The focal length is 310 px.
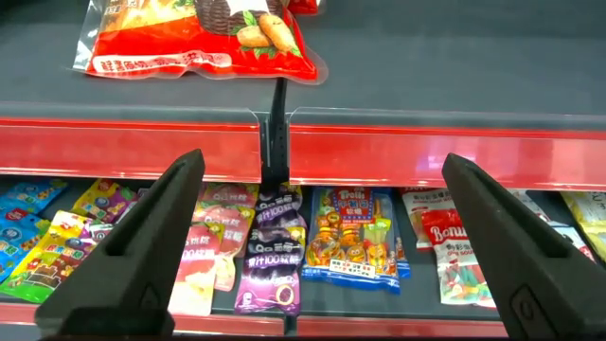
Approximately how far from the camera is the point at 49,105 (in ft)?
0.725

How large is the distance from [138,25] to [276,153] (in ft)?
0.485

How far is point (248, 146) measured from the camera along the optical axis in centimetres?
22.3

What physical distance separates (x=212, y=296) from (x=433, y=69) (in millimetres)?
501

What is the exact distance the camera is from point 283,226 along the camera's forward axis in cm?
63.1

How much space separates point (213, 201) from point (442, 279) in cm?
46.6

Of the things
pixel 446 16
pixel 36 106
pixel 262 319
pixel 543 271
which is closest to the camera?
pixel 543 271

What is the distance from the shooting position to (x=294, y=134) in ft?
0.722

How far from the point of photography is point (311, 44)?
283 millimetres

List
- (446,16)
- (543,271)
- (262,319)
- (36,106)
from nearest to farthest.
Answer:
1. (543,271)
2. (36,106)
3. (446,16)
4. (262,319)

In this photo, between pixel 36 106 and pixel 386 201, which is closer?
pixel 36 106

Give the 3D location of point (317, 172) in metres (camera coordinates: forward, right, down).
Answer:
(0.234, 0.011, -0.001)

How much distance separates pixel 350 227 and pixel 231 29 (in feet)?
1.504

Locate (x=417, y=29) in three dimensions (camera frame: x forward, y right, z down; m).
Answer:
(0.301, 0.112, -0.142)

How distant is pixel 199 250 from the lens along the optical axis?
0.578 m

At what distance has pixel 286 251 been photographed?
597 mm

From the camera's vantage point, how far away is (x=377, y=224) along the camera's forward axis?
2.004 feet

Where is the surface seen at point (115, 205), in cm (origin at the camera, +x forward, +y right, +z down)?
(67.0, -40.9, 6.6)

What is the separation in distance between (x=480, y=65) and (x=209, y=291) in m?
0.521

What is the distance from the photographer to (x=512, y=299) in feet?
0.282

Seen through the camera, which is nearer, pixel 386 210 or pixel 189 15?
pixel 189 15

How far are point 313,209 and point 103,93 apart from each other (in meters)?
0.466

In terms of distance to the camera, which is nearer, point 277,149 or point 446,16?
point 277,149
